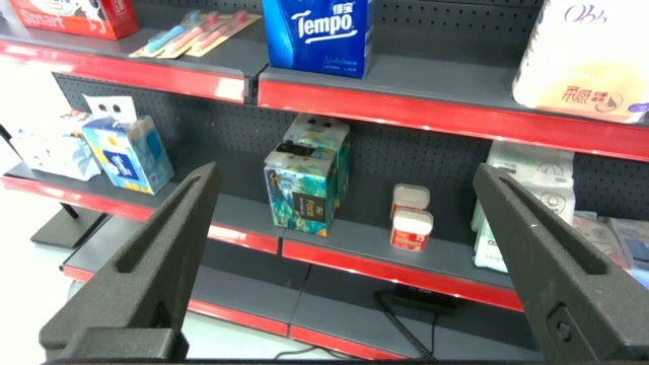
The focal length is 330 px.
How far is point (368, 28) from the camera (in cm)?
46.9
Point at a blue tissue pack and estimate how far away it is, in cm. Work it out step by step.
Location: (318, 29)
Edge pixels: (267, 39), (371, 39)
Size in the image = 371 - 267 = 104 px
Real size ≈ 15.8 cm
Depth = focal length × real size / size in the image = 330 × 15.8 / 104 = 50.1 cm
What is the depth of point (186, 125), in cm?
96.8
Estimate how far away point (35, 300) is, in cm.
110.6
